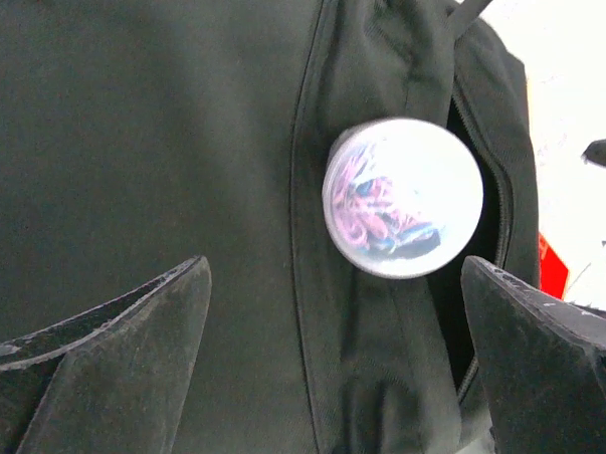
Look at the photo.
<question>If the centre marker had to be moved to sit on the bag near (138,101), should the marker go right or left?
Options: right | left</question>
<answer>left</answer>
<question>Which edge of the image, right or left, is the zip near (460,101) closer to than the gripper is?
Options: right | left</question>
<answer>right</answer>
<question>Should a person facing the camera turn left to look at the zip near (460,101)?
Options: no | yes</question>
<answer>yes</answer>
